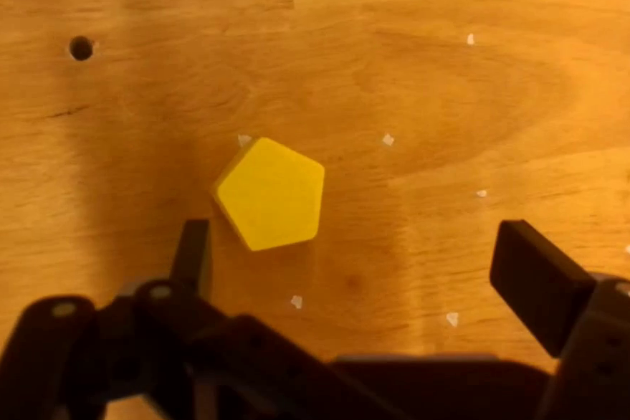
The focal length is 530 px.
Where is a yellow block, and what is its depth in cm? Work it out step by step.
Position in the image: (272, 196)
Endpoints: (221, 174), (318, 223)
Apparent span = √((318 − 221)² + (223 − 174)²) = 109 px
Actual span ≈ 4.4 cm
Distance = focal length × actual span / apparent span = 530 × 4.4 / 109 = 21.4 cm
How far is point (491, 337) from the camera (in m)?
0.253
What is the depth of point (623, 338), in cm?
9.2
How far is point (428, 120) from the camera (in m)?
0.244
